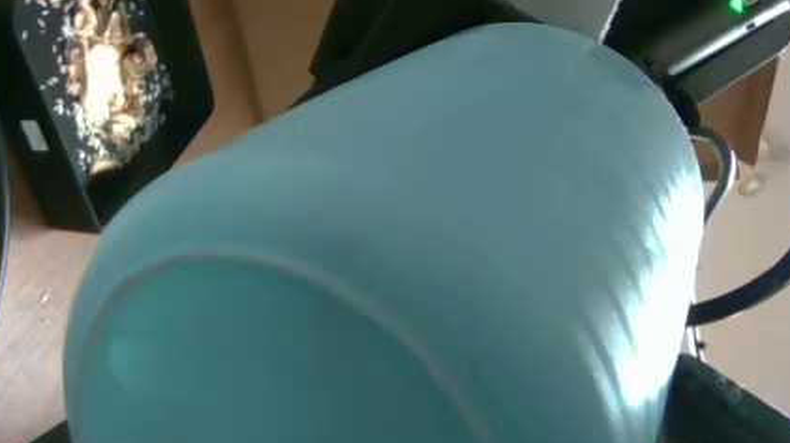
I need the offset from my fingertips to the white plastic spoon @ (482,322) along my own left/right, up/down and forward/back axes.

White plastic spoon not found

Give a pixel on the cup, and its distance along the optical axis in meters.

(389,248), 0.051 m

